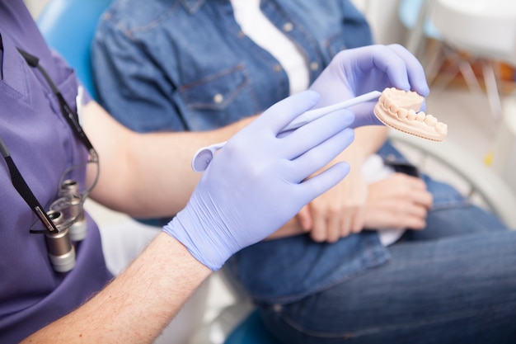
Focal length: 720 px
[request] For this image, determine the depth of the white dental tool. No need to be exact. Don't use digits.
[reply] sixty-nine centimetres
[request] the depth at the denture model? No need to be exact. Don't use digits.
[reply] sixty-three centimetres
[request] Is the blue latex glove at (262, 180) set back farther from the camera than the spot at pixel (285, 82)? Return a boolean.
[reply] false
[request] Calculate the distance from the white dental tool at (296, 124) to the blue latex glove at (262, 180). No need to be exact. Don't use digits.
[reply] seven centimetres
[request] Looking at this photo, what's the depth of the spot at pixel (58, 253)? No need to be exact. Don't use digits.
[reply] seventy-three centimetres
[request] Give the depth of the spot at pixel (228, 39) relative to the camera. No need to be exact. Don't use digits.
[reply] ninety-nine centimetres
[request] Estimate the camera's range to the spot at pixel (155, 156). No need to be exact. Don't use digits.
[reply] eighty-eight centimetres
